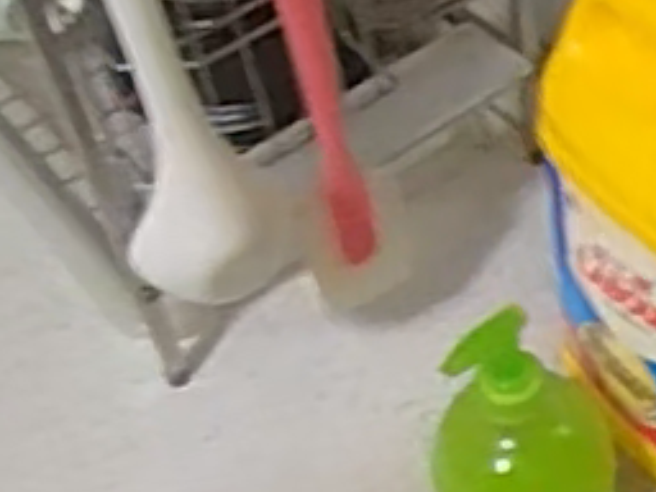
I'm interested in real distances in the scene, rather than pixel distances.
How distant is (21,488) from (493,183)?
317 mm

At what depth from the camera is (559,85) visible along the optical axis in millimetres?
610

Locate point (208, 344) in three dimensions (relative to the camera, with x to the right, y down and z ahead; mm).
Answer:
(-64, 54, 826)

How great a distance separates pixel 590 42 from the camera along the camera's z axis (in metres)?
0.596

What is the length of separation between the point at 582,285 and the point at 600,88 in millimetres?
101

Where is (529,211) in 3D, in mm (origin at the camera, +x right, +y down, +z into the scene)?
(120, -21, 867)

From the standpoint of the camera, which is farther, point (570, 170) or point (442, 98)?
point (442, 98)

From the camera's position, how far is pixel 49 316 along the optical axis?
0.868m

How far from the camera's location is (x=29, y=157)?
0.904m

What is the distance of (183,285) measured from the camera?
2.141 feet

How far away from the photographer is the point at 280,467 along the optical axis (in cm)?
76.5

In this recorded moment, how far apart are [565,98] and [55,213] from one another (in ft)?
1.227

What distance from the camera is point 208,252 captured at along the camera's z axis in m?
0.635

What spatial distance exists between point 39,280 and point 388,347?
0.213 meters

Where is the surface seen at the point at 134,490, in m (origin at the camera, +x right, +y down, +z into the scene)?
(-0.098, 0.127, 0.783)

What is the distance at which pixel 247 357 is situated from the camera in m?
0.830

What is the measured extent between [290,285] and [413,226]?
8.5 centimetres

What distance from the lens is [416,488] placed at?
2.367 feet

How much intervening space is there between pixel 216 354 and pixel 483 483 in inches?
9.30
